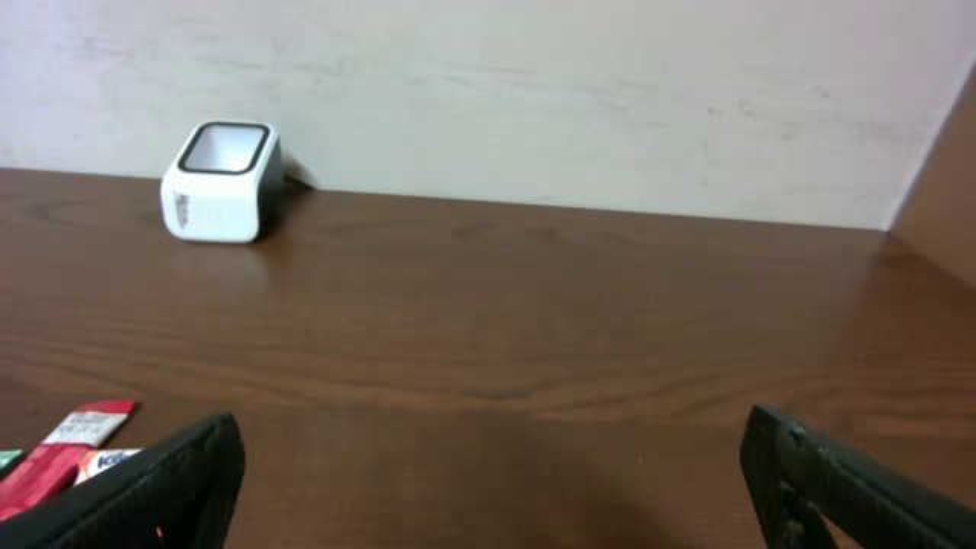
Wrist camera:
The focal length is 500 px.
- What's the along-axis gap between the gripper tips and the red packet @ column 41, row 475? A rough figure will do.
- 11 centimetres.
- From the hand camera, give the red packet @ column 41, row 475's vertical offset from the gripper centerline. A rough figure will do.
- Down 13 centimetres.
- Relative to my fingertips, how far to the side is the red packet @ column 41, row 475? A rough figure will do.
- Left 22 centimetres.
